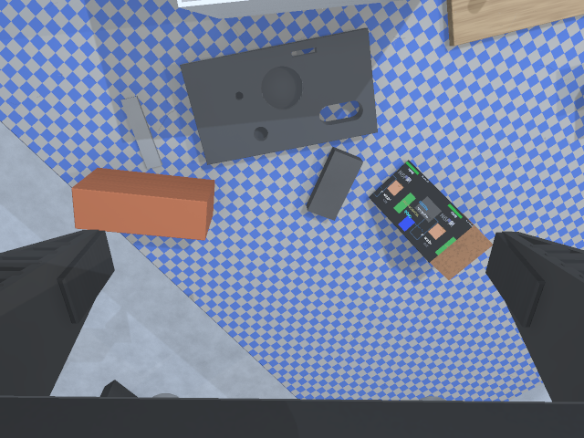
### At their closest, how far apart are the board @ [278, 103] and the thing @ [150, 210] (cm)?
~2.0 centimeters

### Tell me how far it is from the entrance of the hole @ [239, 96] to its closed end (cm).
~0.7 centimeters

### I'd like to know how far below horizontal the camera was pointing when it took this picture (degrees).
~66°

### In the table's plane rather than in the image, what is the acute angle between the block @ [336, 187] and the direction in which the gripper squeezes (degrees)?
~67°

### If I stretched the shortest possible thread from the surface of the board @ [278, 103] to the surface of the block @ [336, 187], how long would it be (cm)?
~1.0 centimeters

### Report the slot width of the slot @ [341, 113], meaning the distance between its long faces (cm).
~1.7 centimeters

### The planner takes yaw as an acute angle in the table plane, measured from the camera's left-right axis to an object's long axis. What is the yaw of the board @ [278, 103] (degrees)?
~10°

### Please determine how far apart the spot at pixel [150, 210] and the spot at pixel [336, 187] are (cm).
~17.1 centimeters

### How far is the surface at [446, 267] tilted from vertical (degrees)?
~90°

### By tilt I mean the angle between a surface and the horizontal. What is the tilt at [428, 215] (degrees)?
~36°

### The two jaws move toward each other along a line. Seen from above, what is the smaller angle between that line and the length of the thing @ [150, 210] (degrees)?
~8°

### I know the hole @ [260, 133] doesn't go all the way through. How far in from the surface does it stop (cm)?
~1.0 centimeters

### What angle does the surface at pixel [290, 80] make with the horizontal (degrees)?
~0°

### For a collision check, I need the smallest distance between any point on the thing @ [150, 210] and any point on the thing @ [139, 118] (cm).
~0.5 centimeters

